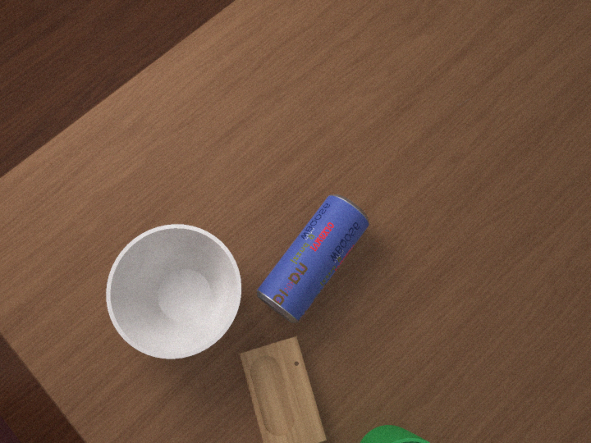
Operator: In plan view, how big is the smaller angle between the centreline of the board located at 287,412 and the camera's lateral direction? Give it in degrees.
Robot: 73 deg.
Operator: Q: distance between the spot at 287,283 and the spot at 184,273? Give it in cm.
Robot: 12.0 centimeters.
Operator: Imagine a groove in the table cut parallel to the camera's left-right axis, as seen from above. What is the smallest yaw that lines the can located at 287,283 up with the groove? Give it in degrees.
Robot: 53 deg.
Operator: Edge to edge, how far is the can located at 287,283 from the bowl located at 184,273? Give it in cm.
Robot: 2.5 centimeters.
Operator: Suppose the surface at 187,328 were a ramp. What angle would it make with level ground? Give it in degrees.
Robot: 60 deg.
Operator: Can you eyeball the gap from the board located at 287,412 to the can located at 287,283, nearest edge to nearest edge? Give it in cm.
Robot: 1.4 centimeters.
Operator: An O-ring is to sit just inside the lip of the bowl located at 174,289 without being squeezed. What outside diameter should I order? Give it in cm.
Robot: 12.0 centimeters.
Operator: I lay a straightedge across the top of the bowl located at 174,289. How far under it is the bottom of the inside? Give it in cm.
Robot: 5.9 centimeters.
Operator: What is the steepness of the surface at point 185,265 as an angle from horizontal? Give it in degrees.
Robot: 58 deg.
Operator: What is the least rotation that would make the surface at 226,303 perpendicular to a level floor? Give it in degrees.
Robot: 28 deg.
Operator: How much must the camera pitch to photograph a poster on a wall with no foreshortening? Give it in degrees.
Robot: 77 deg.
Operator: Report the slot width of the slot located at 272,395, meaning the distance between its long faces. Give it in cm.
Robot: 3.0 centimeters.
